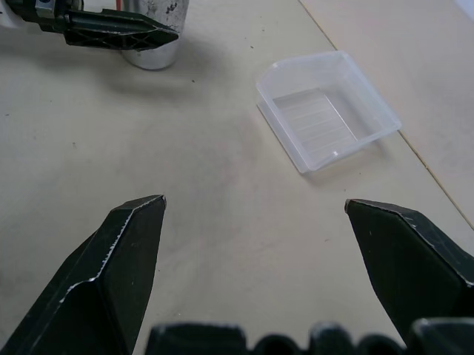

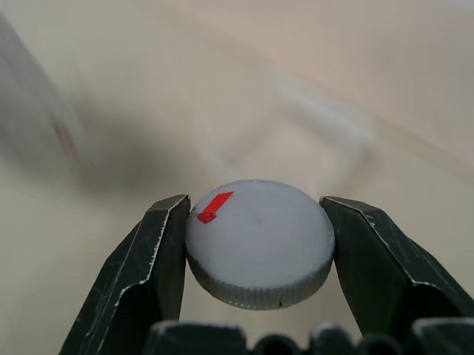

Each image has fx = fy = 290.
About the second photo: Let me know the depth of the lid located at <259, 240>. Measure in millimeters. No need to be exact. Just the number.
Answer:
83
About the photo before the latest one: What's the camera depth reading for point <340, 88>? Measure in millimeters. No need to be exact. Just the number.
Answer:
354
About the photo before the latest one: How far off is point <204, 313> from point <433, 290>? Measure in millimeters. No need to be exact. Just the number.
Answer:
165
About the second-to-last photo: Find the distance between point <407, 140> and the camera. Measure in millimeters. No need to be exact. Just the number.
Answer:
353
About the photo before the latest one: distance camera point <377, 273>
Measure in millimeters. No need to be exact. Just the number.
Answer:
85
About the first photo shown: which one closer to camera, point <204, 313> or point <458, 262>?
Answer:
point <458, 262>
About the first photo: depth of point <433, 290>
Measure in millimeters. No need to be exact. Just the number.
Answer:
64
